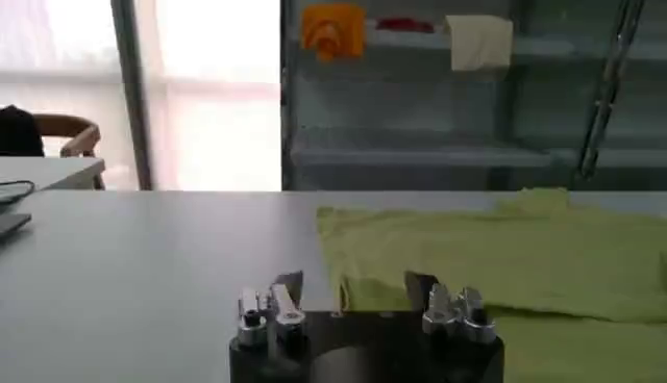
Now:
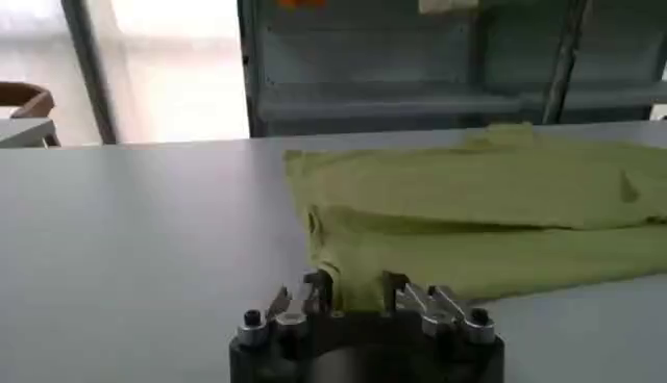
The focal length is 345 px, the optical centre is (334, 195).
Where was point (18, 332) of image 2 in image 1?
out of view
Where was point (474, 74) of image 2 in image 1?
[503, 126]
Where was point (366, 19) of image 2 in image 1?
[397, 71]
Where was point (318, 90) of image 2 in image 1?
[347, 135]
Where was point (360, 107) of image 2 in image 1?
[388, 156]
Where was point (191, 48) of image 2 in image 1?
[229, 91]
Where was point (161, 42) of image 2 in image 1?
[202, 84]
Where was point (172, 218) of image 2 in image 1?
[208, 277]
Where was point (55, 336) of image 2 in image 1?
out of view
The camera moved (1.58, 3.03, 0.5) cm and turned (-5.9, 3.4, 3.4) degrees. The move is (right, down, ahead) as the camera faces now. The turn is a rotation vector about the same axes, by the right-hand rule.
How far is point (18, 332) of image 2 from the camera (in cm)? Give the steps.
Match in image 1: out of view, so can't triangulate
Depth ≈ 19.6 cm
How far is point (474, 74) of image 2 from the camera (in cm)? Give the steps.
Match in image 1: (503, 126)
Lens distortion: small
Without the rotation = (503, 126) rotated by (5.9, -3.4, -3.4) degrees = (477, 81)
Disparity in y = 81 - 74 = 7 px, too small to triangulate
Depth ≈ 146.8 cm
